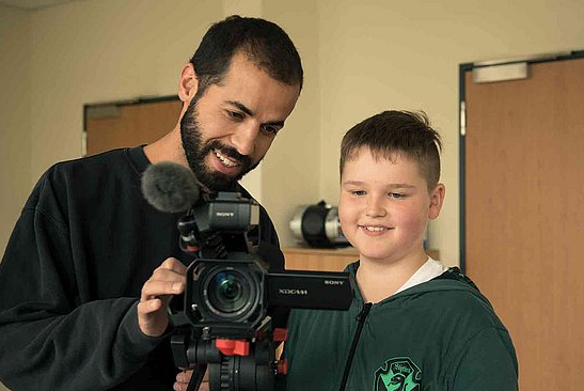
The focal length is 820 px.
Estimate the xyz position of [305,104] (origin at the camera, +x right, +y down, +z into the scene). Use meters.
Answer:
(0.08, -0.53, 4.73)

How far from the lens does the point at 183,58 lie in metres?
5.28

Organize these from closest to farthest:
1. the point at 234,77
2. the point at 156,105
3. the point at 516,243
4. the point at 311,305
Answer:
the point at 311,305
the point at 234,77
the point at 516,243
the point at 156,105

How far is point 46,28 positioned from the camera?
20.0ft

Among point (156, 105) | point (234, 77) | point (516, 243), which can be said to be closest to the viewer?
point (234, 77)

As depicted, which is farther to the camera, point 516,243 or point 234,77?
point 516,243

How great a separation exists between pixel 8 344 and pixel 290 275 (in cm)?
52

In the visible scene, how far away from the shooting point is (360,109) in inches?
182

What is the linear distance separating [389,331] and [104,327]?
0.52 metres

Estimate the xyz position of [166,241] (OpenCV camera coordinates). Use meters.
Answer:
(-0.23, 0.08, 1.48)

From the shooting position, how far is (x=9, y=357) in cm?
133

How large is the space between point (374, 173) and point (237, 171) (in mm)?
257

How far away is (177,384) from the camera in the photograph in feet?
4.10

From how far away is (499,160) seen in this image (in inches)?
162

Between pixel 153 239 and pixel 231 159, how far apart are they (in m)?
0.20

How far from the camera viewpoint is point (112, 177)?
1.50 metres

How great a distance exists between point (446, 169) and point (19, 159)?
3322 millimetres

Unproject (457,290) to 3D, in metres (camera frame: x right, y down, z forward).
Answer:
(0.29, 0.17, 1.46)

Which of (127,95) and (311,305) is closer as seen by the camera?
(311,305)

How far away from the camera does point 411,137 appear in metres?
1.57

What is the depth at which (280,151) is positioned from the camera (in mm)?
4578

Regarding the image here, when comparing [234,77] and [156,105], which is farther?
[156,105]

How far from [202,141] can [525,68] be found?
2.87m
